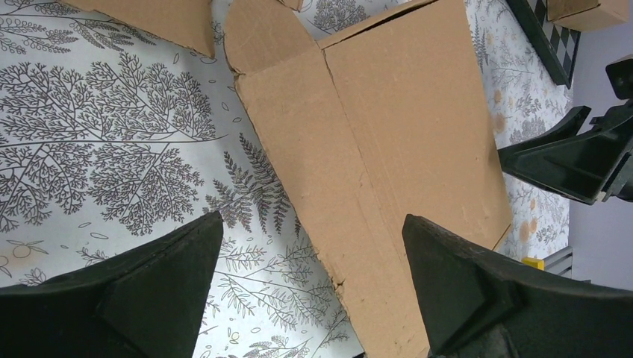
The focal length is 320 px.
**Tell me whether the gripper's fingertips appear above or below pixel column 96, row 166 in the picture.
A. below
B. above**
A.

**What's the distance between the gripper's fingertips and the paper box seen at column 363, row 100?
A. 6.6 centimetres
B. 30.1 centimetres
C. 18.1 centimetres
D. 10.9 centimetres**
D.

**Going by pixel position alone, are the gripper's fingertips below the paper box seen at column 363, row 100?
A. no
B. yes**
B.

